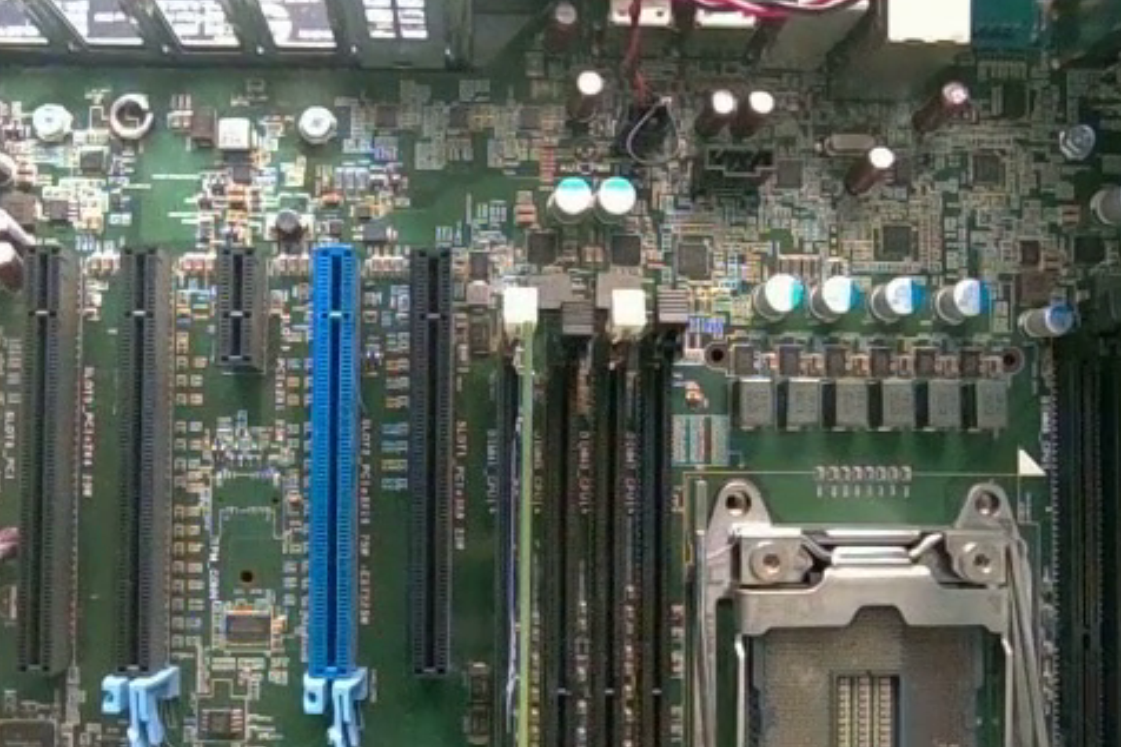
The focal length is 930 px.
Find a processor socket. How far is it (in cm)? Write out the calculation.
Position in the image: (867, 696)
Opposite edges: (726, 716), (1023, 716)
Apparent size = 1023 − 726 = 297 px
Physical size ≈ 6.7 cm
Distance = focal length × physical size / apparent size = 930 × 6.7 / 297 = 21.0 cm
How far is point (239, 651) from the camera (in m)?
0.204
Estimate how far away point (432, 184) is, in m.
0.208
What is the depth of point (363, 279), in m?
0.207
